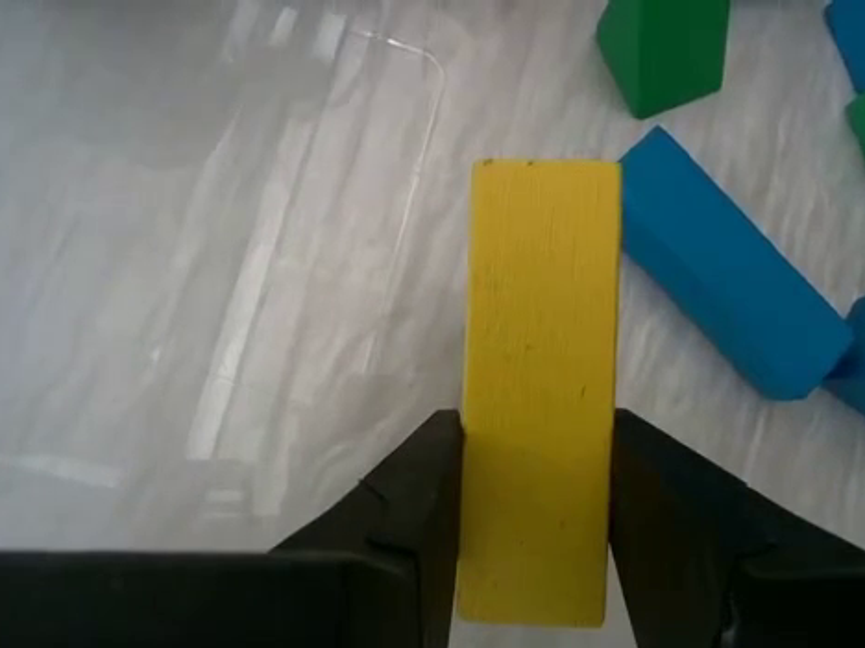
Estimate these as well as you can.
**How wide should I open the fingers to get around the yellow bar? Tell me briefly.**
Looks like 2.4 centimetres.

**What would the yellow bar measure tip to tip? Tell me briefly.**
Roughly 7.4 centimetres at its longest.

